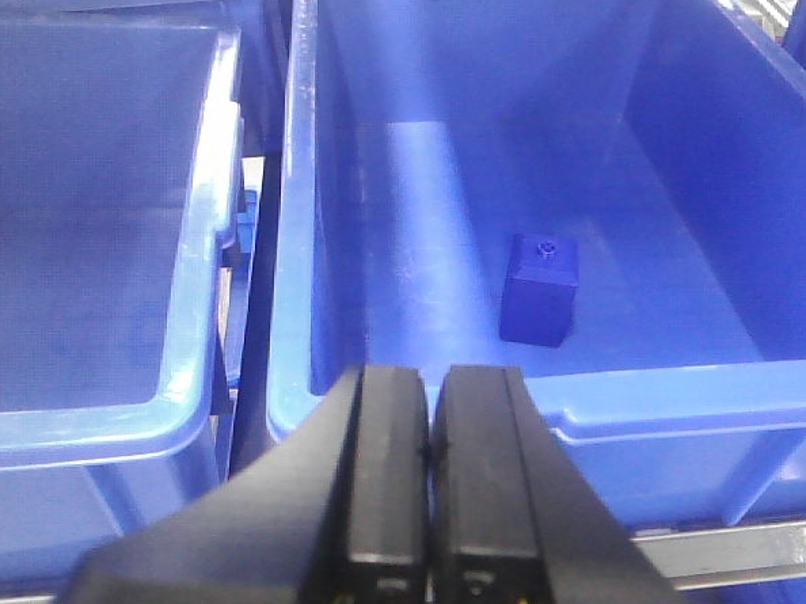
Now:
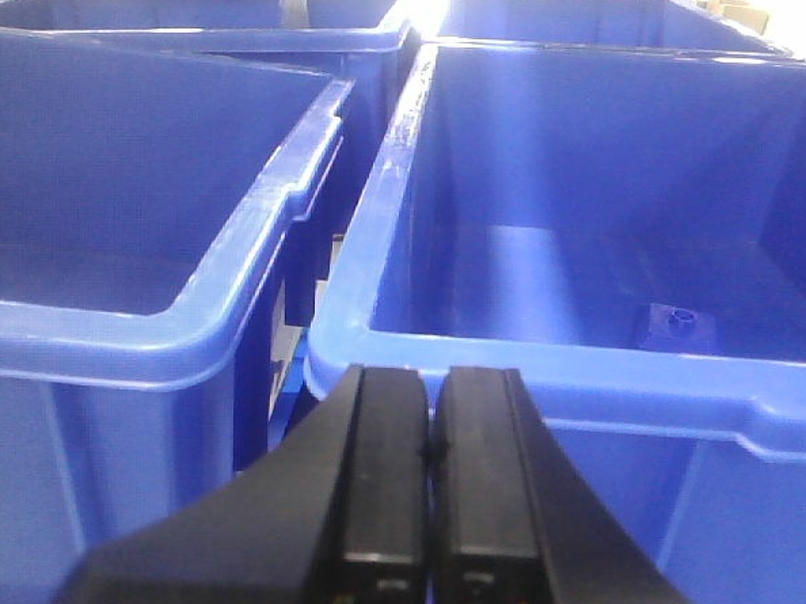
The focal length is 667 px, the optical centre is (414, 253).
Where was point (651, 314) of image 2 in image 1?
[523, 248]
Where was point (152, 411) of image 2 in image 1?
[161, 463]
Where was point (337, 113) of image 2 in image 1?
[233, 93]
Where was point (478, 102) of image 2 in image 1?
[362, 11]
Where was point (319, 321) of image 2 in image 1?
[271, 389]
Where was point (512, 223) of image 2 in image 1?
[407, 119]
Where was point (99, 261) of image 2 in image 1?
[23, 220]
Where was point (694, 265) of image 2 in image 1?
[568, 147]
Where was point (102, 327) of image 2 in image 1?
[113, 423]
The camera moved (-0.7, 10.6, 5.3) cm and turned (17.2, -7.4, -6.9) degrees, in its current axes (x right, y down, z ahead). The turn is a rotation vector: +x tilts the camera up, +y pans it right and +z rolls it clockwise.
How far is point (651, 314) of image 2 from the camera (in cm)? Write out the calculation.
Match in image 1: (523, 248)
Lens distortion: small
Without the rotation = (523, 248) rotated by (-17.2, 7.4, 6.9) degrees = (609, 477)
Disparity in y = 477 − 314 = 163 px
Pixels from centre = 477 − 253 = 224 px
Depth = (focal length × move down − pixels from centre × move ahead) ÷ disparity = (667 × 10.6 − 224 × 5.3) ÷ 163 = (7070.2 − 1187.2) ÷ 163 = 5883 ÷ 163 = 36.1 cm
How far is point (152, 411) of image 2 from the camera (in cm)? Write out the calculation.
Match in image 1: (161, 463)
Lens distortion: small
Without the rotation = (161, 463) rotated by (-17.2, 7.4, 6.9) degrees = (189, 665)
Disparity in y = 665 − 411 = 254 px
Pixels from centre = 665 − 253 = 412 px
Depth = (focal length × move down − pixels from centre × move ahead) ÷ disparity = (667 × 10.6 − 412 × 5.3) ÷ 254 = (7070.2 − 2183.6) ÷ 254 = 4886.6 ÷ 254 = 19.2 cm
